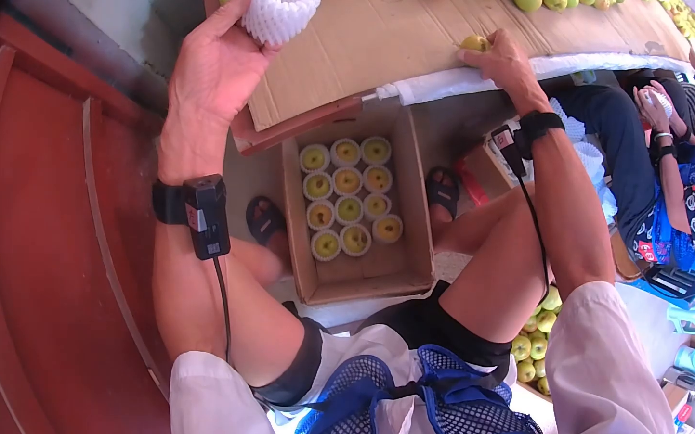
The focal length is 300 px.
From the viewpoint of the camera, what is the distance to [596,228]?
23.6cm

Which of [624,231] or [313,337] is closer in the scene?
[313,337]

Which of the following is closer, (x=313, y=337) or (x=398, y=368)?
(x=398, y=368)

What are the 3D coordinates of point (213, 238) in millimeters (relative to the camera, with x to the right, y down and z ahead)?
(-109, 14, 223)

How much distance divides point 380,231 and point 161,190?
1.955ft

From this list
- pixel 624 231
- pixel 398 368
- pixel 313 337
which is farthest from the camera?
pixel 624 231

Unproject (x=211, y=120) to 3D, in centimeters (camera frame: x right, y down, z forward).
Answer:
(-11.5, -8.3, 22.1)

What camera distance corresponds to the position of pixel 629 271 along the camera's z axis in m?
0.532

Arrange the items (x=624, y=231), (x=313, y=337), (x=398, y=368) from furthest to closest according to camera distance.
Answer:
(x=624, y=231), (x=313, y=337), (x=398, y=368)

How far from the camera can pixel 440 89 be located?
0.408 metres

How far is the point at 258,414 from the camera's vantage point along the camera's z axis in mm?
246

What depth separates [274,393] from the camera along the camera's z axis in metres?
0.372

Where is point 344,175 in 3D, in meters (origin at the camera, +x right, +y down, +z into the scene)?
(-0.009, -0.107, 0.757)

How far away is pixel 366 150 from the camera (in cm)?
77.3

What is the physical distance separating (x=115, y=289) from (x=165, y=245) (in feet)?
1.036

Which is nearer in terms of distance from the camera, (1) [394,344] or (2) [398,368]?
(2) [398,368]

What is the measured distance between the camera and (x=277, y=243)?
29.32 inches

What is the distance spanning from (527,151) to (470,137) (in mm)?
492

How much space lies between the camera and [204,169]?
0.234 meters

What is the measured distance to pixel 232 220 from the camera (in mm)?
863

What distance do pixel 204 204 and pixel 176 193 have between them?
44 millimetres

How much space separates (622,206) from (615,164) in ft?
0.361

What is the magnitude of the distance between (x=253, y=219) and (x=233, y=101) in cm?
58.3
